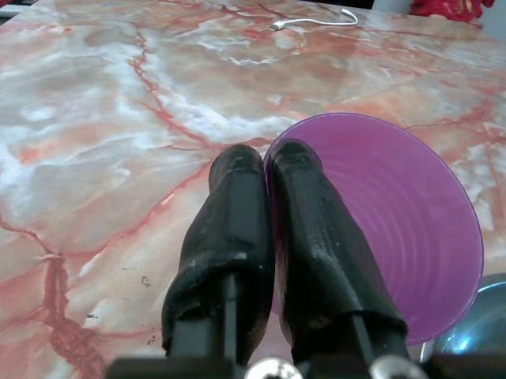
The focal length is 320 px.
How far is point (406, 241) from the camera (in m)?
0.137
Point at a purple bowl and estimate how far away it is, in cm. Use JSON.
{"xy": [395, 214], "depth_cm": 14.1}
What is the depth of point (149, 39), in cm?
44.7
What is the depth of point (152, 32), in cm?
46.6
